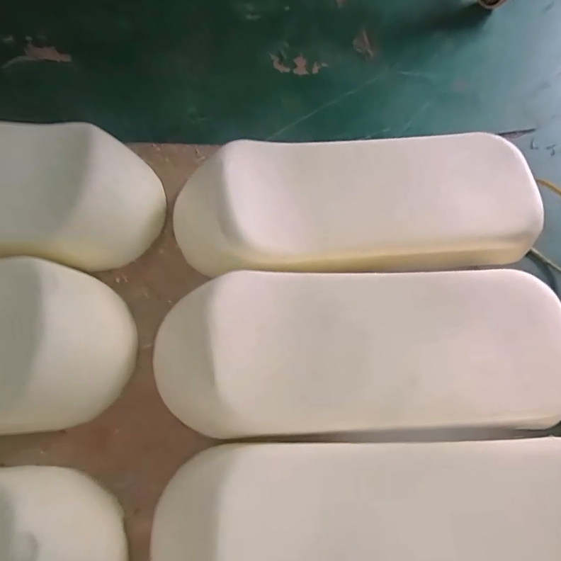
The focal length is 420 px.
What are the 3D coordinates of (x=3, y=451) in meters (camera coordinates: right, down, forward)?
(-0.256, 0.158, 0.387)

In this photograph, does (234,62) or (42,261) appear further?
(234,62)

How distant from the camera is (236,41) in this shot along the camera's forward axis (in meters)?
0.94

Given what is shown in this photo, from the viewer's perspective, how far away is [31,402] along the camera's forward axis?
0.38 m

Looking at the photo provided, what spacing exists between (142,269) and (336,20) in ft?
2.82

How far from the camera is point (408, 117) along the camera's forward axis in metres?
0.89

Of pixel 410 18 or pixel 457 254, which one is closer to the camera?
pixel 457 254

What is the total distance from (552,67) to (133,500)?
1.14 metres

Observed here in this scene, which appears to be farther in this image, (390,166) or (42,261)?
(390,166)

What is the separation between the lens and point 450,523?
14.33 inches

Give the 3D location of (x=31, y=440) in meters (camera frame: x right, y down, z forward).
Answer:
(-0.234, 0.150, 0.394)

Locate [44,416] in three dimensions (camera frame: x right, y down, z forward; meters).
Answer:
(-0.216, 0.124, 0.384)

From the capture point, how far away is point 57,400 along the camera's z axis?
1.270 ft

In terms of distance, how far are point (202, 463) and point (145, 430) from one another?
7.6cm

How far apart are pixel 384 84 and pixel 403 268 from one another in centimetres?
63.1

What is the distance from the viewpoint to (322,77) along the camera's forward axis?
3.004 ft

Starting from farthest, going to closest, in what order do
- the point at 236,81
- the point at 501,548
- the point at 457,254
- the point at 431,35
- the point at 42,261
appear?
the point at 431,35 > the point at 236,81 > the point at 457,254 > the point at 42,261 > the point at 501,548

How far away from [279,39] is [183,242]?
69.9cm

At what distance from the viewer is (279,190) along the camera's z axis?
1.555 feet

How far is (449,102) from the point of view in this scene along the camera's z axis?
0.91m

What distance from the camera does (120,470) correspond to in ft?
1.30

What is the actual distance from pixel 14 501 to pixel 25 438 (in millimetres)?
68

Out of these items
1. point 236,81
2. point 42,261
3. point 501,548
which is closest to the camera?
point 501,548
